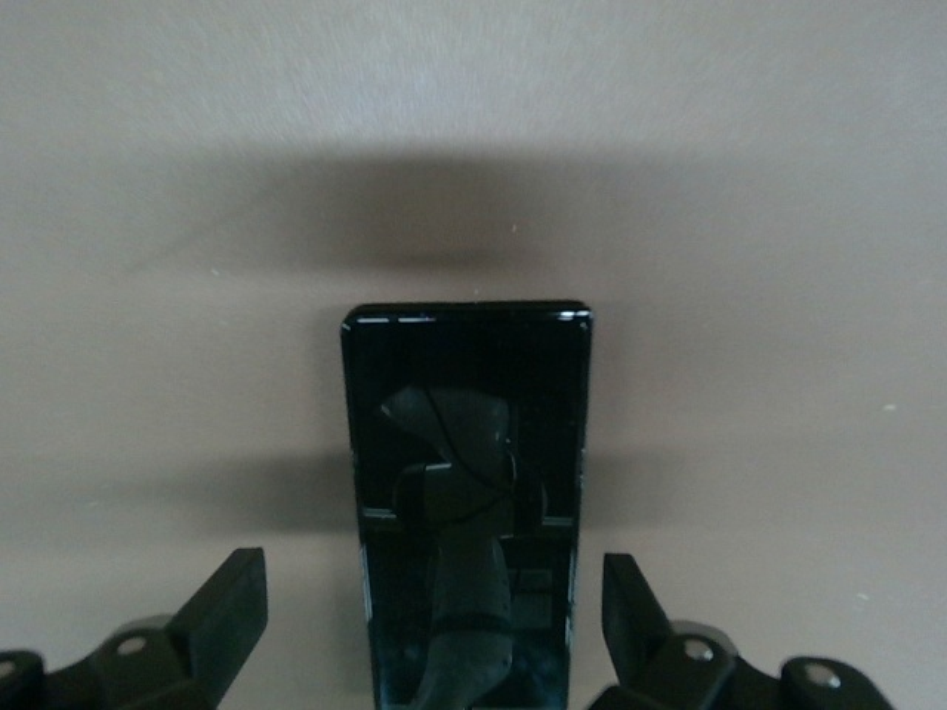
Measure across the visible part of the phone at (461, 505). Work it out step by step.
True size: about 6.8 cm
Edge pixels: (357, 505), (579, 505)
Size in pixels = 579 - 357 = 222 px
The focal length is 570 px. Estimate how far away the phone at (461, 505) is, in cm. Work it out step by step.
Depth = focal length * true size / size in pixels = 570 * 6.8 / 222 = 17.5 cm
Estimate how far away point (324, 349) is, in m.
0.167
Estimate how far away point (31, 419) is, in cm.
16.9
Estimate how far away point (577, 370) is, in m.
0.162
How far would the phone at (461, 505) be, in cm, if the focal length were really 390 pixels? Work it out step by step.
Depth = focal length * true size / size in pixels = 390 * 6.8 / 222 = 11.9 cm
